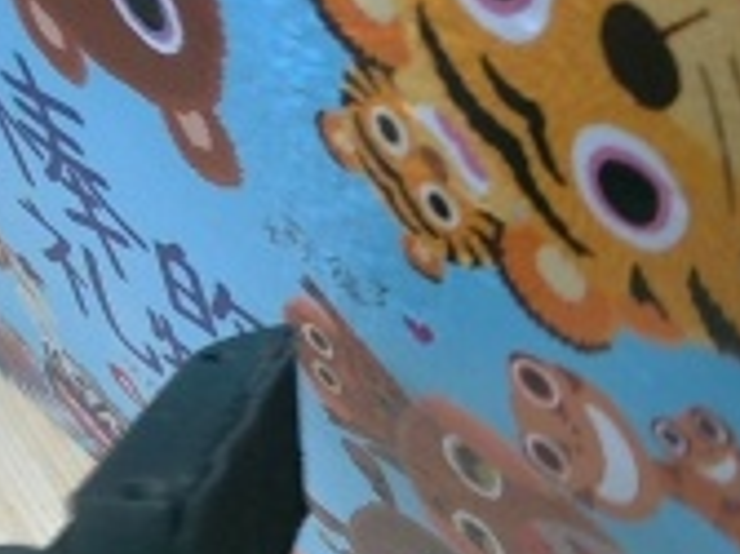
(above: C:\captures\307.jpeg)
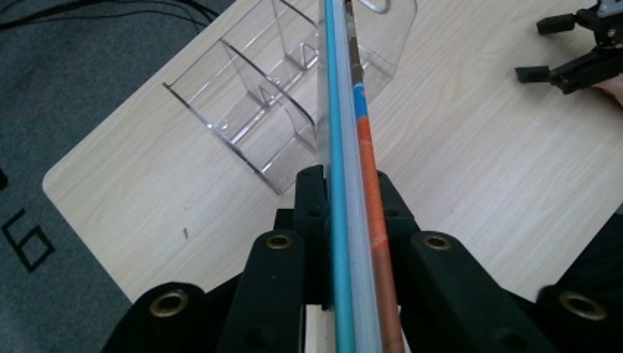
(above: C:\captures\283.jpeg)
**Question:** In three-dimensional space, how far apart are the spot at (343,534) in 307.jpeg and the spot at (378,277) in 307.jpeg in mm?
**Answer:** Somewhere around 74mm.

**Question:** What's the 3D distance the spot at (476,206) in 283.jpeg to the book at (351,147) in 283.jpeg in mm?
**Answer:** Approximately 394mm.

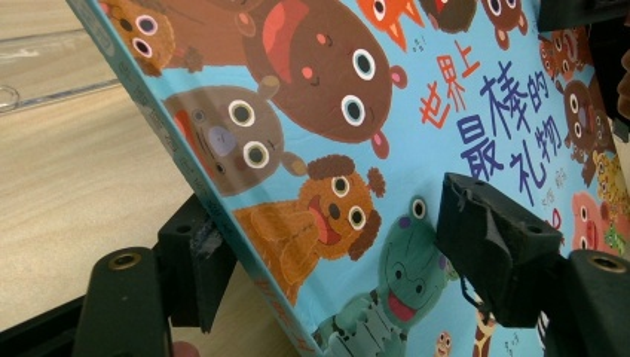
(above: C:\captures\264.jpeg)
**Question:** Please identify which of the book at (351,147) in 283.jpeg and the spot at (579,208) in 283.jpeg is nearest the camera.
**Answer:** Should be the book at (351,147) in 283.jpeg.

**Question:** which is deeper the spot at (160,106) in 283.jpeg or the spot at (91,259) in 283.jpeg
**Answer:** The spot at (91,259) in 283.jpeg, I'd say.

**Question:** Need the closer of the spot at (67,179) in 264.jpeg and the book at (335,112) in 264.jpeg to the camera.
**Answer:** The closer one is the book at (335,112) in 264.jpeg.

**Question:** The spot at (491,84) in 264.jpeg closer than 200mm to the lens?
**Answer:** Yep.

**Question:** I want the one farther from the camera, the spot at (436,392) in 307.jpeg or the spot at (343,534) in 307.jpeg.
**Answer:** The spot at (343,534) in 307.jpeg lies farther out.

